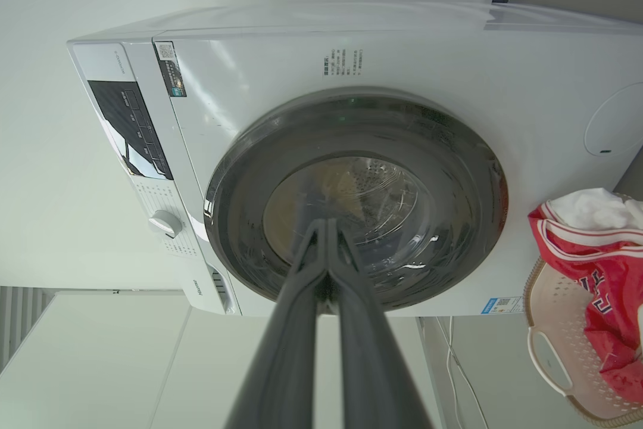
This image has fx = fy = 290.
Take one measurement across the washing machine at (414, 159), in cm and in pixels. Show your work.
True size ≈ 81.3 cm
Endpoints: (120, 162), (634, 157)
Size in the image = √((634 - 120)² + (162 - 157)²) = 514 px
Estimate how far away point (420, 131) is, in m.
0.37
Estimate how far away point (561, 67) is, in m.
0.36
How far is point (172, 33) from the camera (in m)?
0.34
